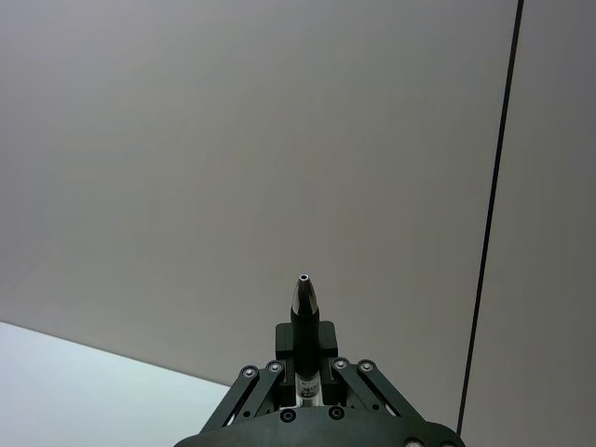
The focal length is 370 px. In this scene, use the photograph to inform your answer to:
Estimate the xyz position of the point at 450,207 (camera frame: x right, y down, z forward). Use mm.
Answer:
(151, -16, 358)

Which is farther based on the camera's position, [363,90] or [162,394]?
[162,394]

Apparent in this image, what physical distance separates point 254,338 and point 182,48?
36.7cm

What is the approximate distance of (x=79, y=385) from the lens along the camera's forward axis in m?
0.509

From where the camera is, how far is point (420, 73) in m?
0.340

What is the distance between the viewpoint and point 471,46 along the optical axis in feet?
1.049

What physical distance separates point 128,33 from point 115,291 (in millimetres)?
361

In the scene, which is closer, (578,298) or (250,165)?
(578,298)

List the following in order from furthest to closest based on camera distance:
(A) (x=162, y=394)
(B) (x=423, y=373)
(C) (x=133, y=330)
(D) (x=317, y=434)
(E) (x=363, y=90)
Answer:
1. (C) (x=133, y=330)
2. (A) (x=162, y=394)
3. (B) (x=423, y=373)
4. (E) (x=363, y=90)
5. (D) (x=317, y=434)

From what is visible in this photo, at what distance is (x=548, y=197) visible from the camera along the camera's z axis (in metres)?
0.325

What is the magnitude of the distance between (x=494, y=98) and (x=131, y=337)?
0.574 meters

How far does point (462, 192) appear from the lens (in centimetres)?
35.1

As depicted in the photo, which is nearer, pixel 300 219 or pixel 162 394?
pixel 300 219

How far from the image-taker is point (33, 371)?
1.747 ft

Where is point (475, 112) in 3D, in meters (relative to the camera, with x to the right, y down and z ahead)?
(0.163, -0.102, 0.331)

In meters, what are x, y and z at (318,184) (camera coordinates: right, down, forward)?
(0.024, -0.043, 0.402)

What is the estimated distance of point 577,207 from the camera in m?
0.319

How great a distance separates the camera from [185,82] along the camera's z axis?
43.0cm

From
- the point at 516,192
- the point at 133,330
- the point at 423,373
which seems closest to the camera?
the point at 516,192

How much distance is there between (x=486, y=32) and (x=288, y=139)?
0.208 m

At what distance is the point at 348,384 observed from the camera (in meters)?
0.122

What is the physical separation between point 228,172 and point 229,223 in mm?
62

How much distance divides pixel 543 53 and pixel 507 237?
0.160 meters
